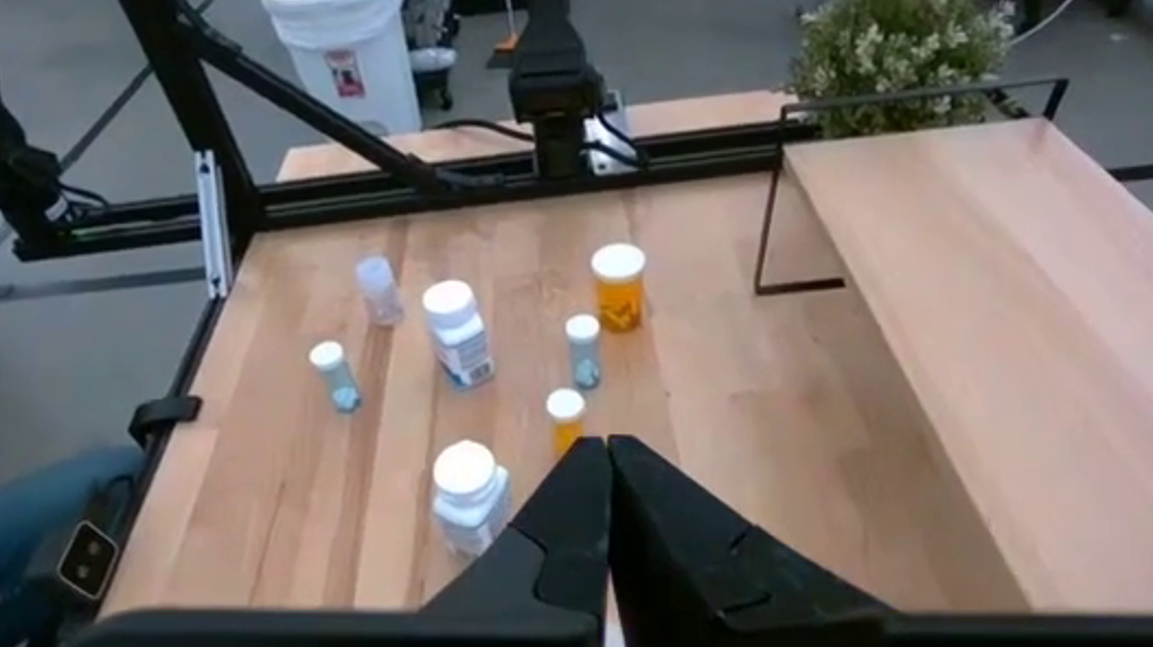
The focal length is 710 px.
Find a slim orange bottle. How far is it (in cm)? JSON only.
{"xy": [614, 262], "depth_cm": 59.4}
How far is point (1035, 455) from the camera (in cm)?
33.2
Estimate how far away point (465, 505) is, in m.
0.443
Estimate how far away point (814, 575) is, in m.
0.064
